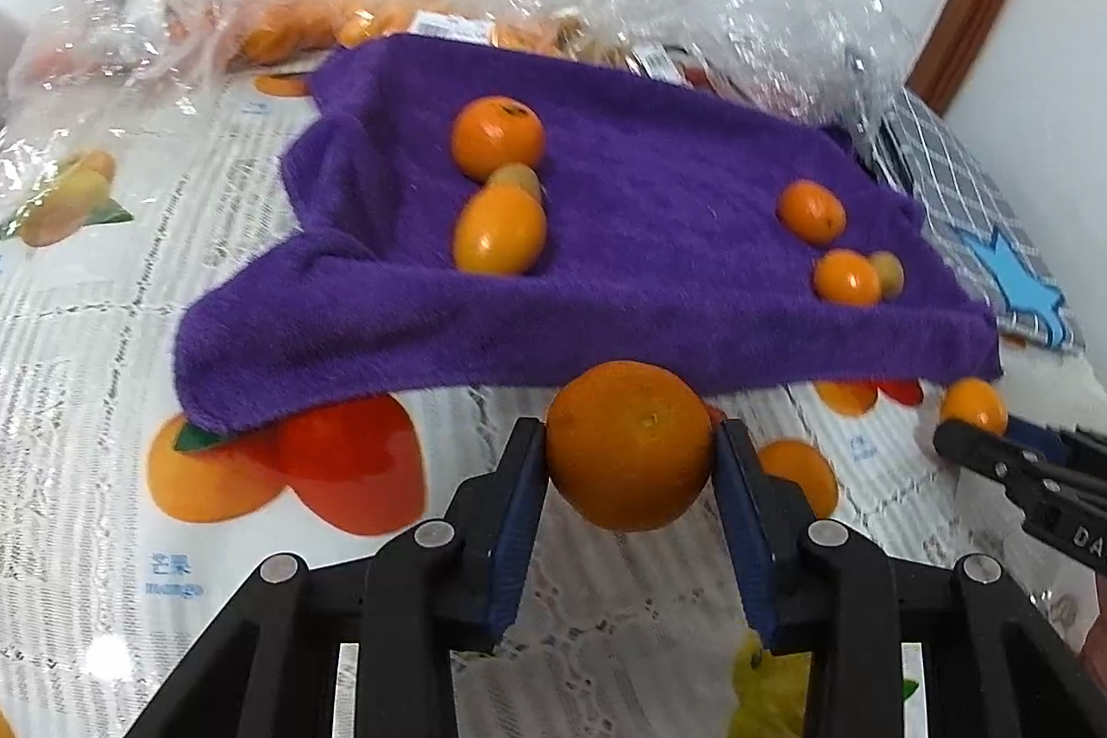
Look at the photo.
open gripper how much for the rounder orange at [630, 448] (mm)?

It measures about 36 mm.

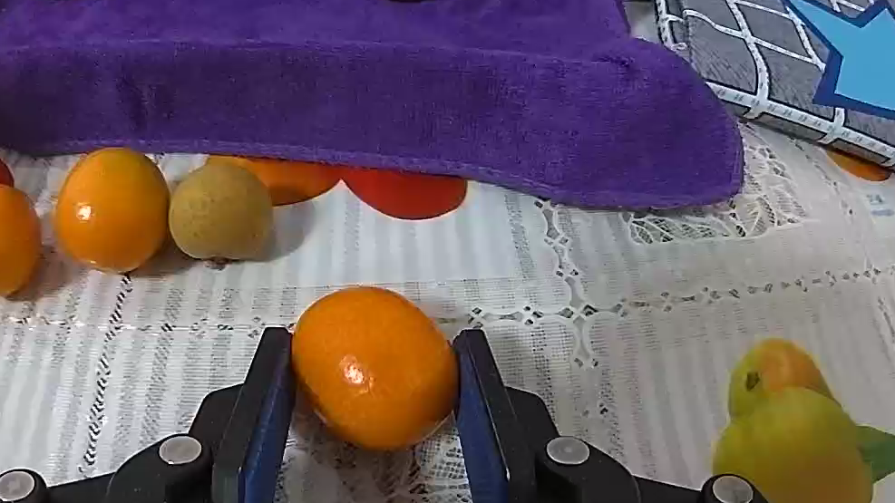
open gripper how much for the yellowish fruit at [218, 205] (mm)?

It measures about 27 mm.

